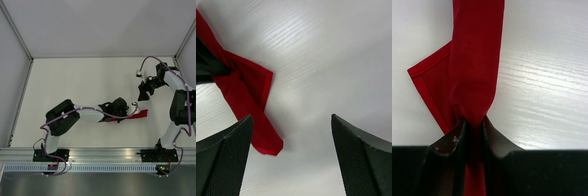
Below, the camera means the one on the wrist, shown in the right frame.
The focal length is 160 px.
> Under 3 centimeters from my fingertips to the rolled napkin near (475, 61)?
Nope
